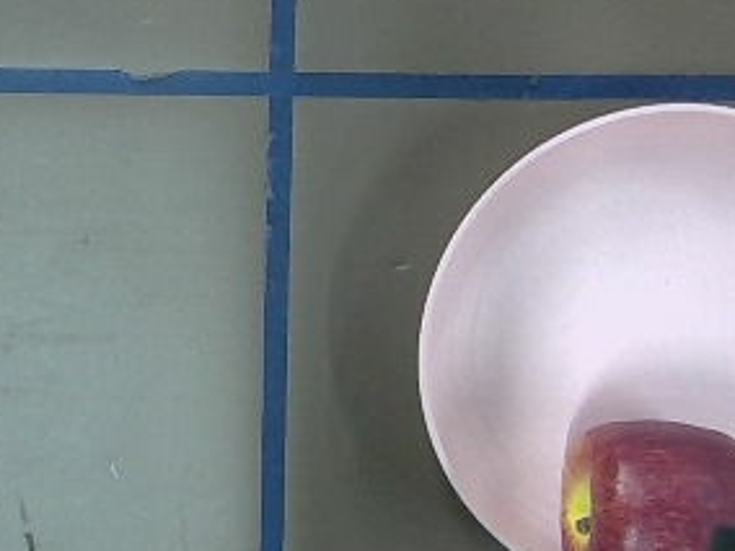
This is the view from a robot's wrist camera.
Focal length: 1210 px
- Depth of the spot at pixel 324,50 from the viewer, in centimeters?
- 48.2 centimeters
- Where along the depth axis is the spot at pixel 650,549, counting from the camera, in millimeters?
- 441 millimeters
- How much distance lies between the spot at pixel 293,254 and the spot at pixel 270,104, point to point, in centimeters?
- 6.1 centimeters
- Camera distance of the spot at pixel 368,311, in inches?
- 19.7 inches
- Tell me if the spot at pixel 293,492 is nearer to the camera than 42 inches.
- yes
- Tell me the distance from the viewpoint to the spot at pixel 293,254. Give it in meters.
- 0.493 meters
